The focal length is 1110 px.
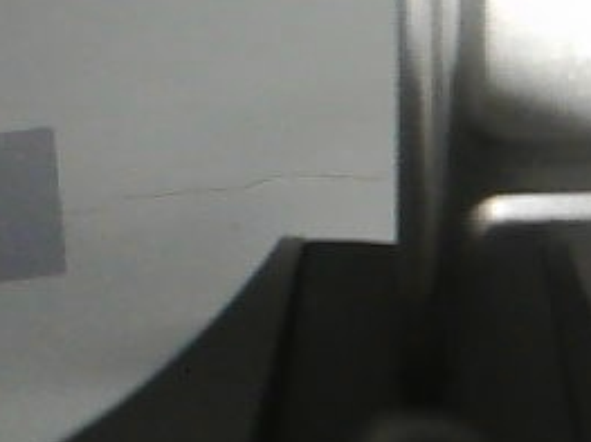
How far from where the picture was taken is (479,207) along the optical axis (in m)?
0.11

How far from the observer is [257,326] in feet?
0.32

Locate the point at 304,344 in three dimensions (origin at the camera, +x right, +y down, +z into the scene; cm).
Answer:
(0.1, 1.1, 9.8)

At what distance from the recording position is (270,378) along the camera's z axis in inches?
3.49

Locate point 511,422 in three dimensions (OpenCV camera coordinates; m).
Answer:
(0.016, 0.015, 0.083)

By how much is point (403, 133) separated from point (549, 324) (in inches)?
1.05

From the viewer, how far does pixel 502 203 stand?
0.363ft

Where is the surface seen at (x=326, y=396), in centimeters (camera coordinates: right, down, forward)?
(0.3, 1.4, 9.2)

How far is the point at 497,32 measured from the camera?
0.406ft

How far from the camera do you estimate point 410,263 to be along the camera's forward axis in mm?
106

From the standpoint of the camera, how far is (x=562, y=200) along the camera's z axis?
11.1cm

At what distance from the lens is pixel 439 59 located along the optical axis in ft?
0.37

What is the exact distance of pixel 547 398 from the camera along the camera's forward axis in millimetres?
86
